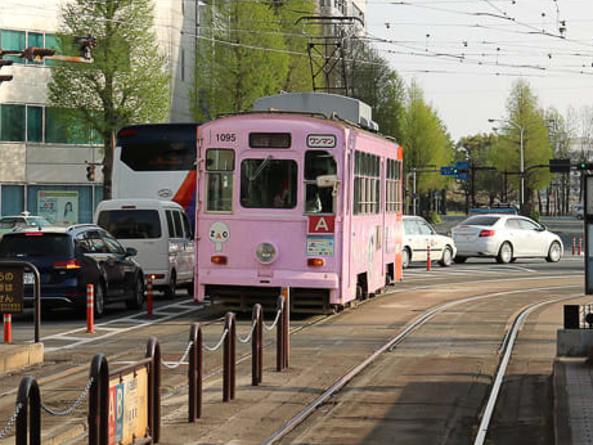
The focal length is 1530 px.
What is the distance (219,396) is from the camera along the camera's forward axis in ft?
53.7

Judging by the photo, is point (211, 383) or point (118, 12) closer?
point (211, 383)

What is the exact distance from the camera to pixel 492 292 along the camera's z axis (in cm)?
3598

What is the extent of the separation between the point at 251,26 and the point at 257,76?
2.33 meters

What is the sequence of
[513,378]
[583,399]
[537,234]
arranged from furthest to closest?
1. [537,234]
2. [513,378]
3. [583,399]

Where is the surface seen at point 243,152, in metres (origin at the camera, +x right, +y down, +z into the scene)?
(-0.91, -1.20, 26.35)

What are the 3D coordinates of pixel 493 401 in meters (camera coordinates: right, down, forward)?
(2.04, 1.86, 16.36)

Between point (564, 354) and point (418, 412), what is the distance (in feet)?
15.0

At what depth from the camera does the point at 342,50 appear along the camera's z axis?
7469 centimetres

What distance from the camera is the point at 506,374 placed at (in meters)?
19.1

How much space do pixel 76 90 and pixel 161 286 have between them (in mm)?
27349

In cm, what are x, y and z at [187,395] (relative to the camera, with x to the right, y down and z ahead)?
(-115, 182, 1624)

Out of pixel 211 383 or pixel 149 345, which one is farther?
pixel 211 383

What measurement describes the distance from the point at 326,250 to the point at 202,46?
160 ft

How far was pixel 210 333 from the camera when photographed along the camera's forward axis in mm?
24502

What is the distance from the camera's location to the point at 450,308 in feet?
101

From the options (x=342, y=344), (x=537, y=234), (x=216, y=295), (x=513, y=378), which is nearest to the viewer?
(x=513, y=378)

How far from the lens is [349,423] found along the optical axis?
14.6 metres

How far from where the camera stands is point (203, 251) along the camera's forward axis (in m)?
26.4

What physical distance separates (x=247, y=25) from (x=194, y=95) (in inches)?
307

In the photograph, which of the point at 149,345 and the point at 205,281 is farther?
the point at 205,281

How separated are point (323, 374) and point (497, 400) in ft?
8.58

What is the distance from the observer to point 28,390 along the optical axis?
944 centimetres
